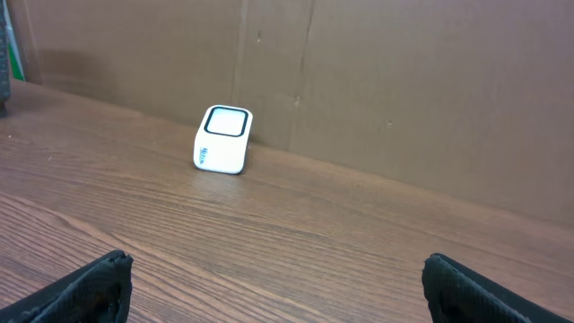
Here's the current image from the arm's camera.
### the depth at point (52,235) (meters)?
0.329 m

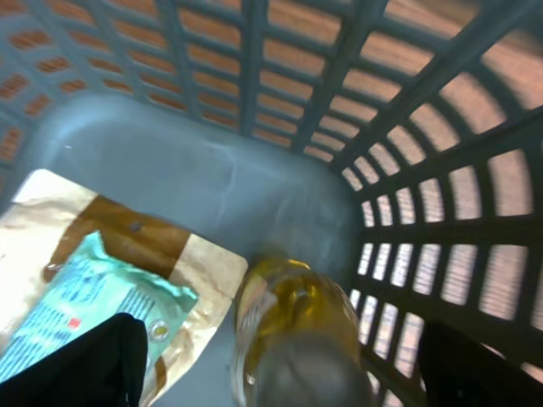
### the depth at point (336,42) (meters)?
0.129 m

